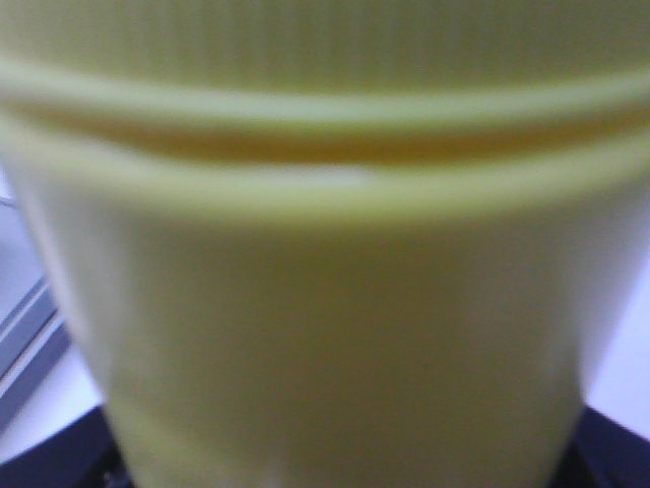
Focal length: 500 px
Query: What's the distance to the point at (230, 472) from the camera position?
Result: Roughly 7.1 centimeters.
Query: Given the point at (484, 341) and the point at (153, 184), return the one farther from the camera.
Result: I think the point at (153, 184).
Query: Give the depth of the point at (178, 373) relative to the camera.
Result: It's roughly 12.2 centimeters from the lens.
